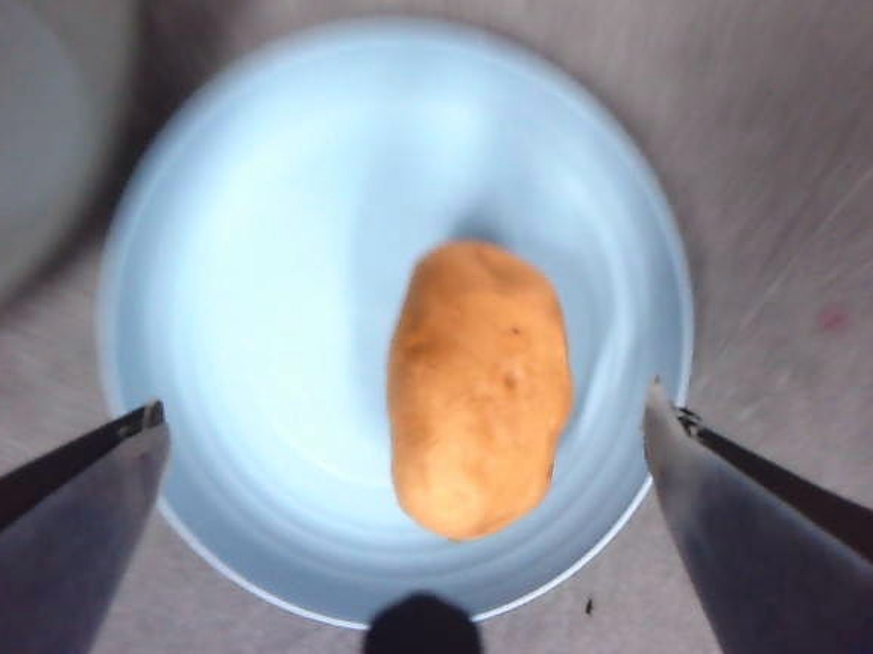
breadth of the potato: 5.7 centimetres
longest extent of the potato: 9.1 centimetres
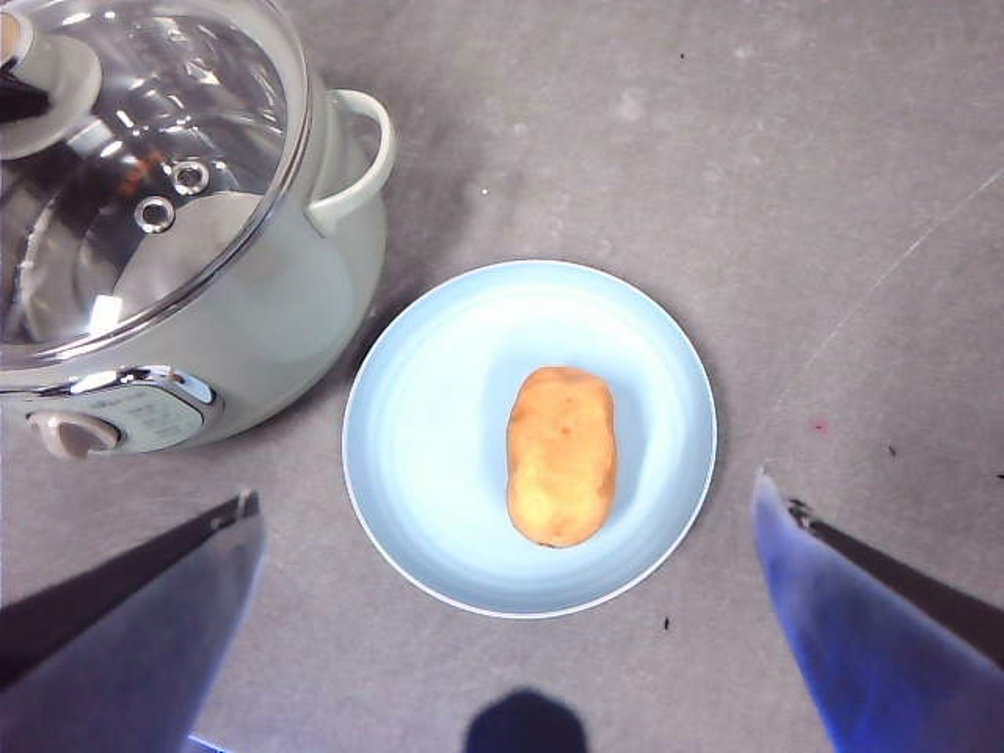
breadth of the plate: 19.9 centimetres
